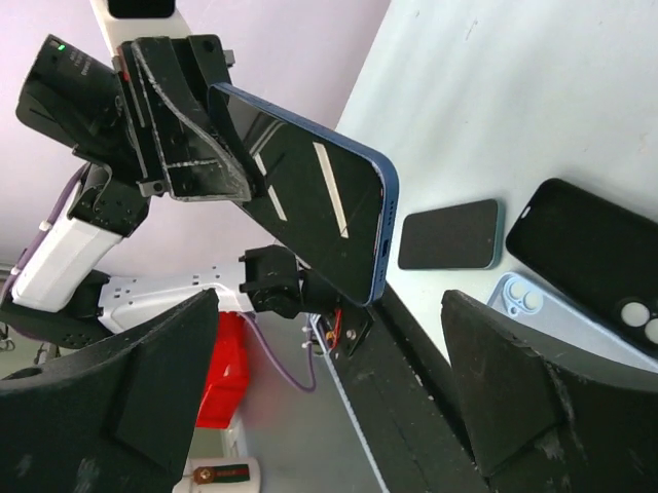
The 3D distance between the surface at <140, 131> and the surface at <465, 375> comes to 25 cm.
Looking through the camera, the surface at <51, 435> is about 6 cm away.
The surface at <445, 81> appears at a camera distance of 51 cm.
The offset in depth of the surface at <205, 43> relative to the surface at <465, 375> is 14 cm.
The range from the camera to the surface at <121, 70> is 25 cm.
The surface at <140, 131> appears at a camera distance of 27 cm.
